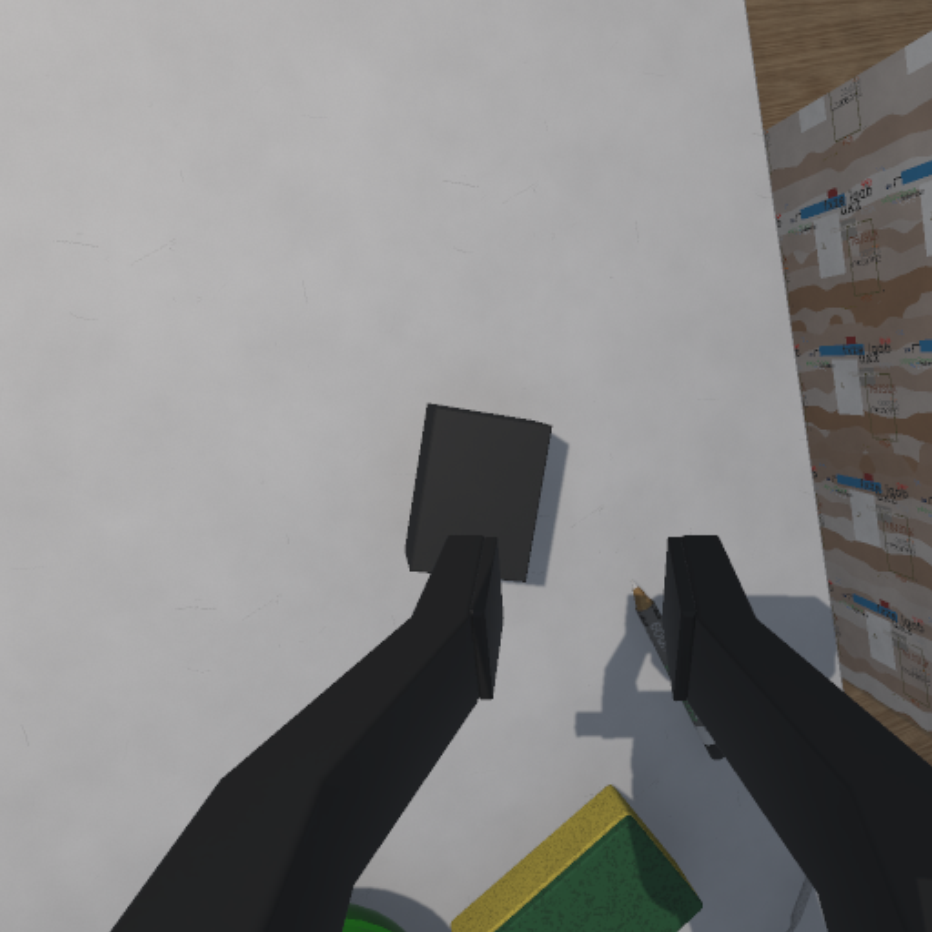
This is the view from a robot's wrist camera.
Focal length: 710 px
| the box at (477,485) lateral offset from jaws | Left by 1.7 inches. |
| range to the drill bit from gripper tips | 17.0 inches. |
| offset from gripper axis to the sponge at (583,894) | Right by 0.2 inches, then down by 11.4 inches. |
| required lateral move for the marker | Right. |
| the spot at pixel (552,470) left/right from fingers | Left by 0.5 inches. |
